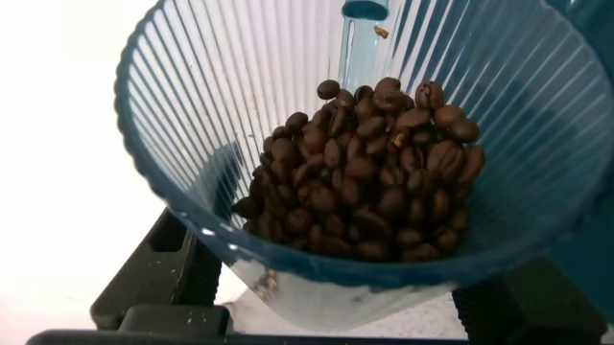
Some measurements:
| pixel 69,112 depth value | 35.5cm |
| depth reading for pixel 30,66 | 34.8cm |
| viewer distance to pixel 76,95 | 35.0cm |
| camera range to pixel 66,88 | 34.9cm |
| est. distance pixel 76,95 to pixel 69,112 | 2.2cm |
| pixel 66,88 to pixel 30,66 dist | 4.7cm |
